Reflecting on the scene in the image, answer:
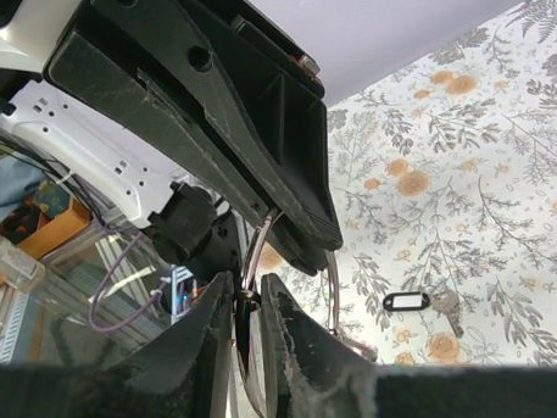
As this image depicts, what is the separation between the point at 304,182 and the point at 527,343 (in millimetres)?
343

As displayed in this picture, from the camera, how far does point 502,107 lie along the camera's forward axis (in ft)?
2.03

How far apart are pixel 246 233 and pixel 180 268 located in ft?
0.38

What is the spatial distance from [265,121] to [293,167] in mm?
23

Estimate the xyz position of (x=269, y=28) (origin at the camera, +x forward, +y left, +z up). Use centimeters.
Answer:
(20.1, 0.4, 7.5)

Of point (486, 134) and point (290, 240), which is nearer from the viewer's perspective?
point (290, 240)

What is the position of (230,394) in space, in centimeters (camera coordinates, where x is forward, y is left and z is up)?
(53.1, 5.4, -21.0)

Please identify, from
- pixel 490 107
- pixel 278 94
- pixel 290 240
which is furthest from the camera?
pixel 490 107

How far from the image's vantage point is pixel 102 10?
6.27 inches

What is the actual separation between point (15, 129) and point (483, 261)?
500mm

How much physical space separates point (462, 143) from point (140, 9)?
1.739 feet

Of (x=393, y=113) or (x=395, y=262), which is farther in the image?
(x=393, y=113)

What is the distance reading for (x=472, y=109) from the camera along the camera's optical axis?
25.28 inches

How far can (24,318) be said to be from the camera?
836mm

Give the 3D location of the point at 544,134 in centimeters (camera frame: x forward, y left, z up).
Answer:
(56.1, -30.3, 8.5)

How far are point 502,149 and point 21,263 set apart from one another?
82.3cm

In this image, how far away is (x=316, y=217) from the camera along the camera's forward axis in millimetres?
166

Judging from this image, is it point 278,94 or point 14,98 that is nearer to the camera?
point 278,94

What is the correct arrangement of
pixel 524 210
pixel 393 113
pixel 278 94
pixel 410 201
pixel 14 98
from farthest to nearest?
1. pixel 393 113
2. pixel 410 201
3. pixel 524 210
4. pixel 14 98
5. pixel 278 94

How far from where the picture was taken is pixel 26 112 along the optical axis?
0.48m

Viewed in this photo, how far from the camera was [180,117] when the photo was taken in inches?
6.78

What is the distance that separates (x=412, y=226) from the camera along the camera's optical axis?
565 millimetres

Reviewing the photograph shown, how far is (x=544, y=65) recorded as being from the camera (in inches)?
24.84
